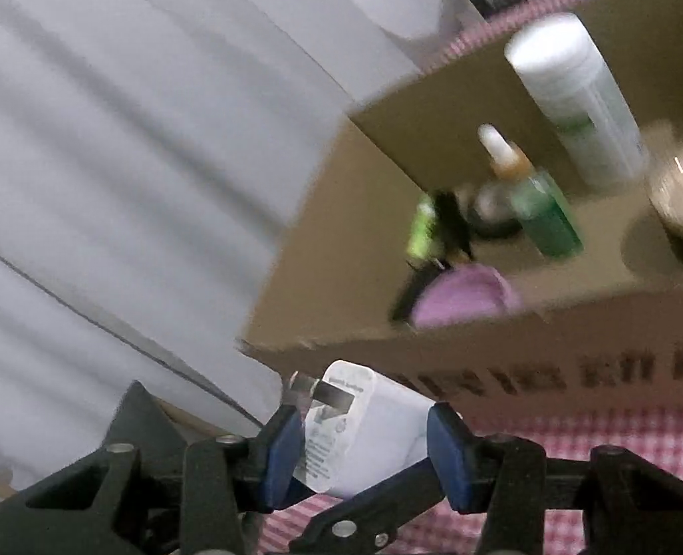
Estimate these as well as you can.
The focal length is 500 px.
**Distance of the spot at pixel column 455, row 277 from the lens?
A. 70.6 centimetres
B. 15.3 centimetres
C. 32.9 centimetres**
C.

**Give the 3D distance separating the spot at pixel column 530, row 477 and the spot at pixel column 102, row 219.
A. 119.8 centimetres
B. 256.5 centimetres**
A.

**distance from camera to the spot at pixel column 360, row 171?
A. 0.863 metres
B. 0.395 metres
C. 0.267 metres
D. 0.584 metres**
B.

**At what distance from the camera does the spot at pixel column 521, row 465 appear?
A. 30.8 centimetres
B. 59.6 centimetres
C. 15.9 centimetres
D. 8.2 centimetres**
D.

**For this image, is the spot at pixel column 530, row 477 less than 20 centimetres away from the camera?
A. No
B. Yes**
B.

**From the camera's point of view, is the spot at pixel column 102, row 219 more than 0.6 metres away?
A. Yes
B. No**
A.

